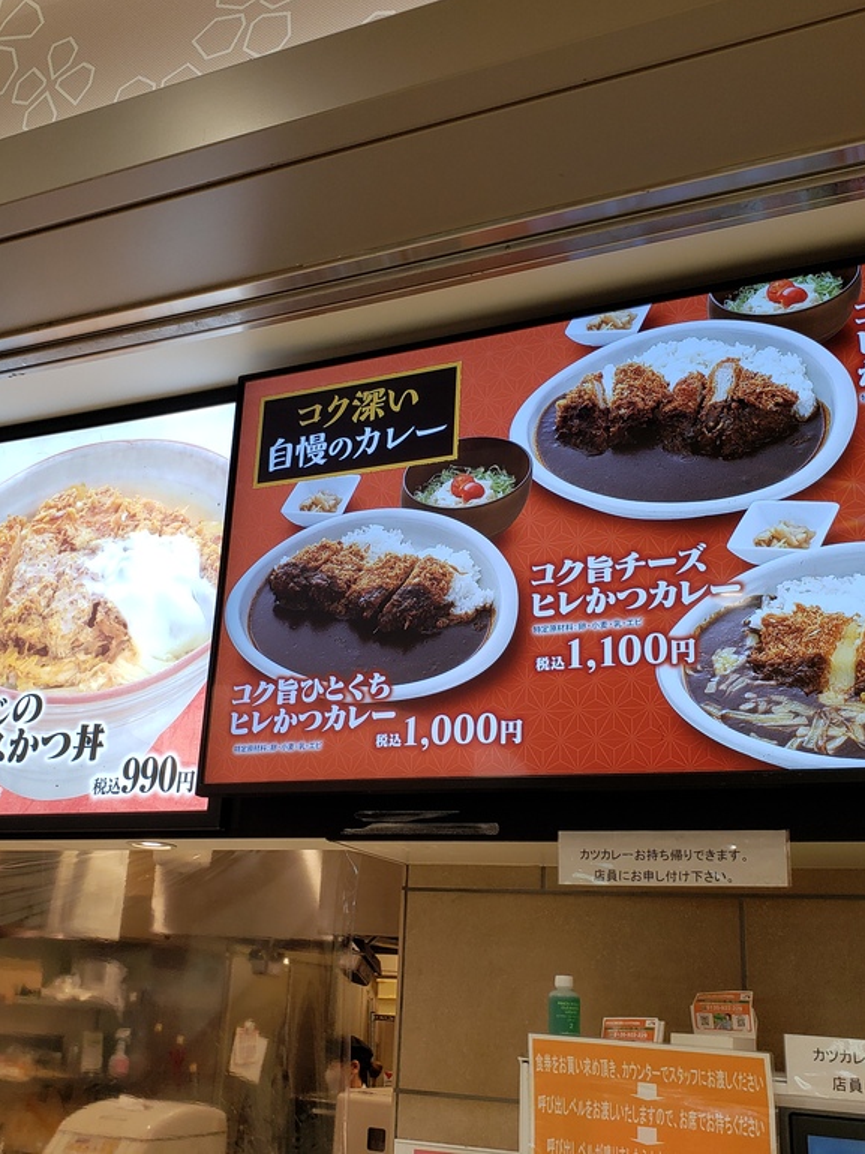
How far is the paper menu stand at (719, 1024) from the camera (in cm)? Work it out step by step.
Endpoints: (671, 1036), (756, 1036)
Physical size: about 11.2 cm
Size in the image = 756 - 671 = 85 px
Focal length: about 1240 px
Depth = focal length * physical size / size in the image = 1240 * 11.2 / 85 = 163.4 cm
